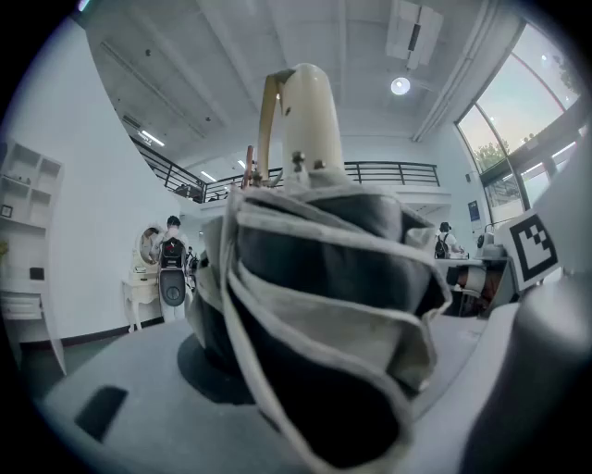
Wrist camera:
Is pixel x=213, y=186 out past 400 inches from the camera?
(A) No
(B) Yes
(A) No
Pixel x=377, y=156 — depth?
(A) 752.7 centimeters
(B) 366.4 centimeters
(B) 366.4 centimeters
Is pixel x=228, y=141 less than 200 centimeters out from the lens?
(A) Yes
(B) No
(B) No
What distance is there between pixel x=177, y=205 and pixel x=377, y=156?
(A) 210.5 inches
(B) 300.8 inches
(A) 210.5 inches
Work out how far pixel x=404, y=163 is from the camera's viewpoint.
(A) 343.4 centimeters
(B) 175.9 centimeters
(A) 343.4 centimeters
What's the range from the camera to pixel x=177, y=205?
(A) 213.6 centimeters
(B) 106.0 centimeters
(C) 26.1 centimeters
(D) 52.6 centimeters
(A) 213.6 centimeters
